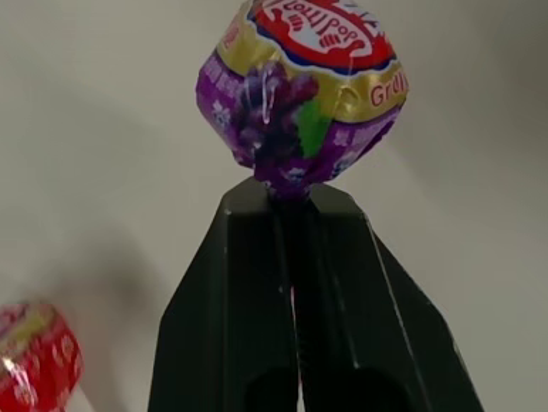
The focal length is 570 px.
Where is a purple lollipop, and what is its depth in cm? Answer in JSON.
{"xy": [301, 84], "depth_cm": 7.4}
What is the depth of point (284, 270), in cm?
7.1
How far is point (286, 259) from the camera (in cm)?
7.6
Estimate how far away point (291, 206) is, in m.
0.085
